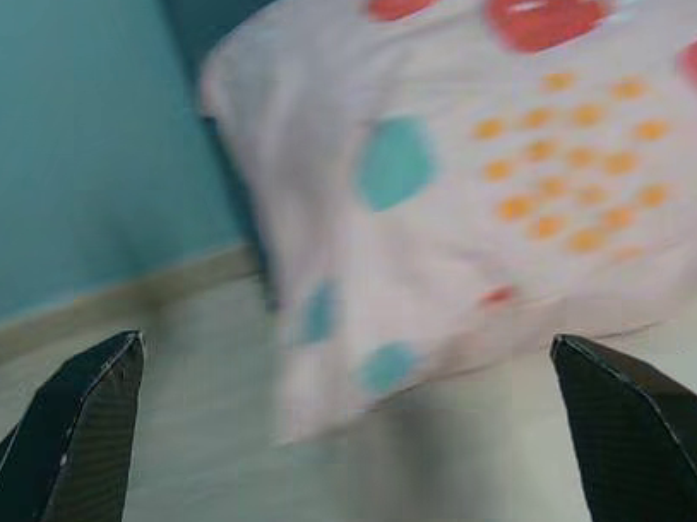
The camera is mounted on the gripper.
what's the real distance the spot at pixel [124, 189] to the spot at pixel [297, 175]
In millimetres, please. 459 mm
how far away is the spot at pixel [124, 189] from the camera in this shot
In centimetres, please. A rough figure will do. 83 cm
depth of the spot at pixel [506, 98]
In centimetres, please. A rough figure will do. 38 cm
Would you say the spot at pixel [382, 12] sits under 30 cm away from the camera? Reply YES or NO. NO
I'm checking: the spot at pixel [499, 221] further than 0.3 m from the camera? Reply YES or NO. YES
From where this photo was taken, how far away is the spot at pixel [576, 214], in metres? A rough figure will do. 0.36 m
